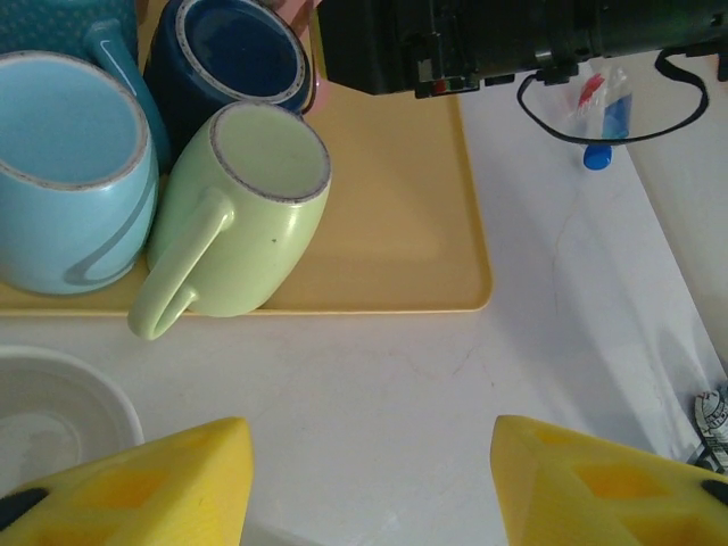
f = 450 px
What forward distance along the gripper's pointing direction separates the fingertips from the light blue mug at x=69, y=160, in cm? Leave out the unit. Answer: 9.1
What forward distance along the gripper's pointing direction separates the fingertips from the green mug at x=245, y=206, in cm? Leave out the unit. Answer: 11.1
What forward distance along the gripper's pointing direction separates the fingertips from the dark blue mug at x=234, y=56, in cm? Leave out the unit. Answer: 19.1
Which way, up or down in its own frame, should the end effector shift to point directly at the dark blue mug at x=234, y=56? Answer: up
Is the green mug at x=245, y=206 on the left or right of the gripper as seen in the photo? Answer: left
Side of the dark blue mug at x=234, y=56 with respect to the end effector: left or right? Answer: left
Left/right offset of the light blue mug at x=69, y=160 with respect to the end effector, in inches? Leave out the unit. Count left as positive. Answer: 4.3
